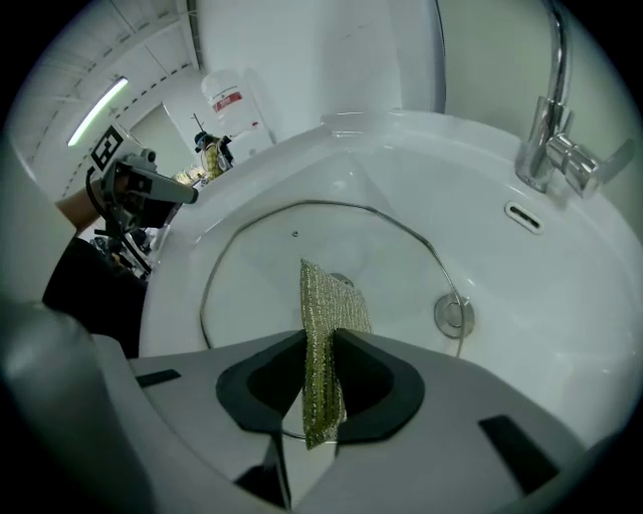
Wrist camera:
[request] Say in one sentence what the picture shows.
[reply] The picture shows a gripper holding a yellowish-green, scourer-like piece over a white sink with a chrome tap.
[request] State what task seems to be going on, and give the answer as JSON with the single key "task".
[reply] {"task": "cleaning a sink with a scourer-like pad"}
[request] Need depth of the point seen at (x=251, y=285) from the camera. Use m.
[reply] roughly 0.231 m
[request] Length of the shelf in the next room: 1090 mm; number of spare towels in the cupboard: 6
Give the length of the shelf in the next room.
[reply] The shelf in the next room is 1090 mm long.
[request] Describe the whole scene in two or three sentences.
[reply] A gripper with black fingertips holds a shimmery, yellowish-green piece of textured material over a white sink. A thin, curved, dark line loops around the basin, and a chrome tap stands at the upper right. In the background on the left are another device with a black-and-white square marker, a white container with a red label and a bright ceiling light.
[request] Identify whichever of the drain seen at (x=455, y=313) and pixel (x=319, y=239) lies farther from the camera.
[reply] pixel (x=319, y=239)
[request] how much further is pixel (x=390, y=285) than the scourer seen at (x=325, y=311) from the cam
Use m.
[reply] roughly 0.107 m
